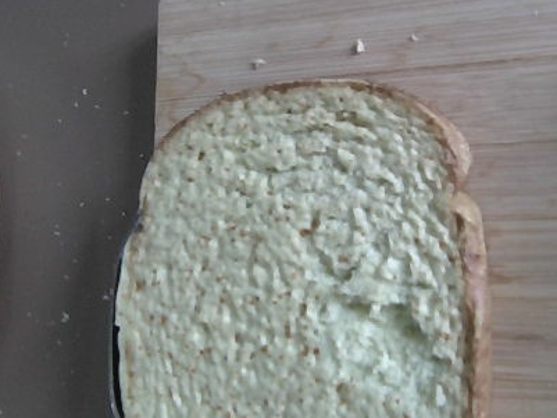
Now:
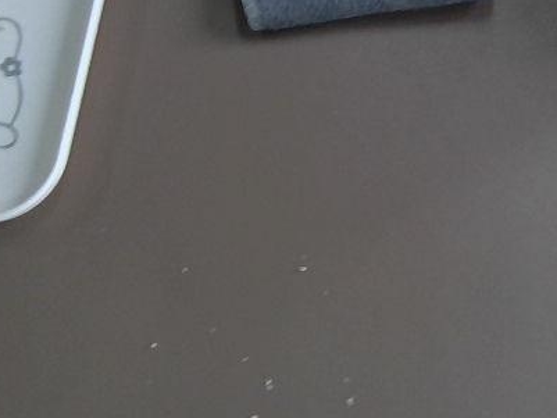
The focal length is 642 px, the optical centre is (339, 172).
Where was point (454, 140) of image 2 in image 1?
out of view
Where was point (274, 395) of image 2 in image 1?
out of view
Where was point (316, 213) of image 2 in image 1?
out of view
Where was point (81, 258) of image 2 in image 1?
out of view
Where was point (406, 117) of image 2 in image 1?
out of view
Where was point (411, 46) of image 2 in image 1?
out of view
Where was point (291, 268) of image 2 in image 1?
out of view
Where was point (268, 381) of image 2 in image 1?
out of view
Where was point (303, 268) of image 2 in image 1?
out of view
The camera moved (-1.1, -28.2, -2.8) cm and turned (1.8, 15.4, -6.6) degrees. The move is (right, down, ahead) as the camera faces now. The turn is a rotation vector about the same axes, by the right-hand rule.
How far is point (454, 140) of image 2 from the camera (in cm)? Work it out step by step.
In image 1: out of view, so can't triangulate
Estimated depth ~ 30.0 cm
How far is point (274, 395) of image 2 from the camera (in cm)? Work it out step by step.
In image 1: out of view, so can't triangulate
Estimated depth ~ 28.0 cm
